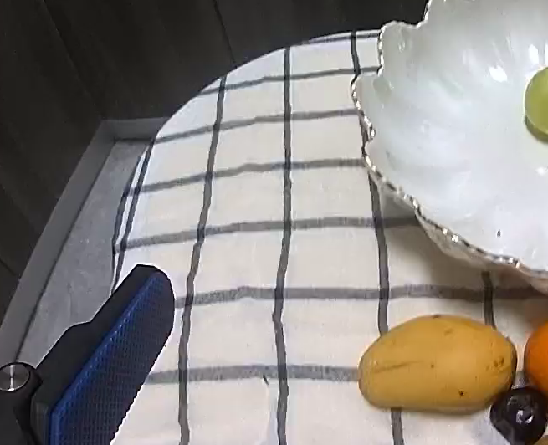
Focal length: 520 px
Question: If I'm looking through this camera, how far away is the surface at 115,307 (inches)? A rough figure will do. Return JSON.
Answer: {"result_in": 4}

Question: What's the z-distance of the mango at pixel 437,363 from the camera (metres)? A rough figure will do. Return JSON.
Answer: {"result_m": 0.23}

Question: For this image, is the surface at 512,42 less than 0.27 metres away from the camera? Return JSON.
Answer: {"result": false}

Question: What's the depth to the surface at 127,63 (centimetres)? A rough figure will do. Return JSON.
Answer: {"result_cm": 103}

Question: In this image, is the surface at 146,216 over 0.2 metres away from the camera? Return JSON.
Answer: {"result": true}

